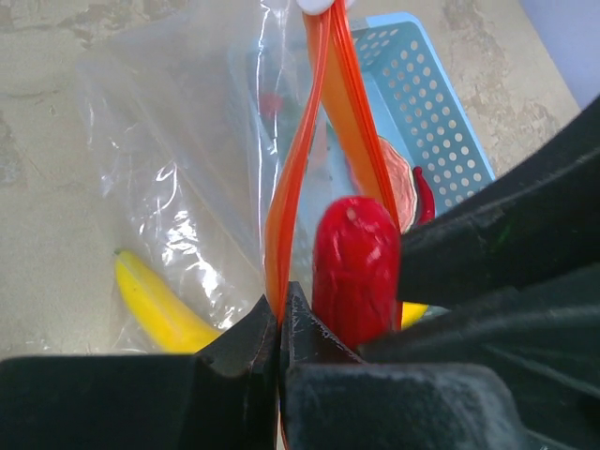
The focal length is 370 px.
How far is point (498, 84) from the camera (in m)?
0.518
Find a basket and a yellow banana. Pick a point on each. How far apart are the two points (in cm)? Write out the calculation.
Basket: at (419, 116), depth ≈ 39.7 cm
Yellow banana: at (170, 322), depth ≈ 26.9 cm
Difference in the image plane ≈ 29.6 cm
Depth difference = 39.7 - 26.9 = 12.8 cm
Straight-line distance = √(difference in the image plane² + depth difference²) = √(29.6² + 12.8²) = 32.2 cm
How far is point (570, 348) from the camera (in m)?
0.088
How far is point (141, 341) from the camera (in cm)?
28.7
